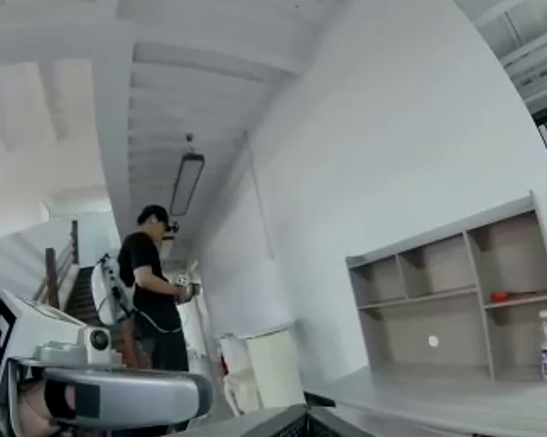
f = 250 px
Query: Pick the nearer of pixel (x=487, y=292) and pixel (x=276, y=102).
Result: Pixel (x=487, y=292)
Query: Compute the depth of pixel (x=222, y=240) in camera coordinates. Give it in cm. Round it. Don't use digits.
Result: Three hundred seventeen centimetres
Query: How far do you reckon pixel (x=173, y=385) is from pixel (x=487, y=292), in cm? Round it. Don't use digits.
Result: Ninety-seven centimetres
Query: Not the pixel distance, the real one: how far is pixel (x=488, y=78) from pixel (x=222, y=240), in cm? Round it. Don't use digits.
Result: Two hundred ninety-three centimetres
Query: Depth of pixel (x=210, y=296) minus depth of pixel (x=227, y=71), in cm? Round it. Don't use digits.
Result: One hundred ninety-nine centimetres
